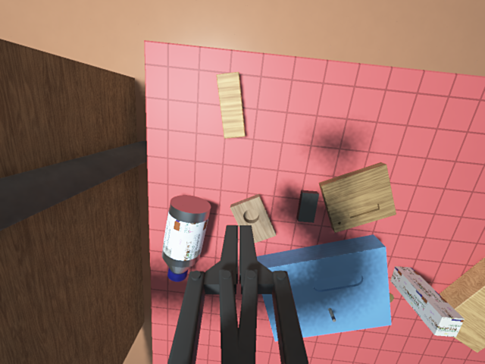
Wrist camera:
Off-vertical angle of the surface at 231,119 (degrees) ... 90
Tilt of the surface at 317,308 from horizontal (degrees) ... 0
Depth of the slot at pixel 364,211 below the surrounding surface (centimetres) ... 0.5
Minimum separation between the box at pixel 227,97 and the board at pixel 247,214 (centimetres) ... 8.9
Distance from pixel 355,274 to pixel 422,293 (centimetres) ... 8.4
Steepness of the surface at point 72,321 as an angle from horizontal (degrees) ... 90
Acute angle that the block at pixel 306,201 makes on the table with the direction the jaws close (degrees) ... 86
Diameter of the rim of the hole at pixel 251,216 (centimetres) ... 2.4
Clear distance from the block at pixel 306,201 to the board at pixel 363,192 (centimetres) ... 0.6
